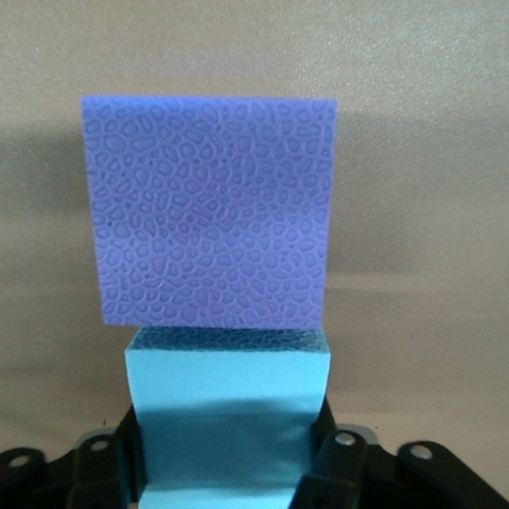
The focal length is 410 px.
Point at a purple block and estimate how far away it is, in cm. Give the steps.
Pixel: (209, 186)
Edge pixels: (91, 211), (327, 214)
Size in pixels = sqrt((327 - 91)^2 + (214 - 211)^2) = 236 px
True size: about 5.8 cm
Depth = focal length * true size / size in pixels = 410 * 5.8 / 236 = 10.1 cm
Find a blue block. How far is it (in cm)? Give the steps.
Pixel: (228, 400)
Edge pixels: (138, 418), (316, 418)
Size in pixels = 316 - 138 = 178 px
True size: about 5.4 cm
Depth = focal length * true size / size in pixels = 410 * 5.4 / 178 = 12.4 cm
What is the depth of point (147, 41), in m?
0.142
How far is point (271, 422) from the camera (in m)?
0.125
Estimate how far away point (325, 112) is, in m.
0.092
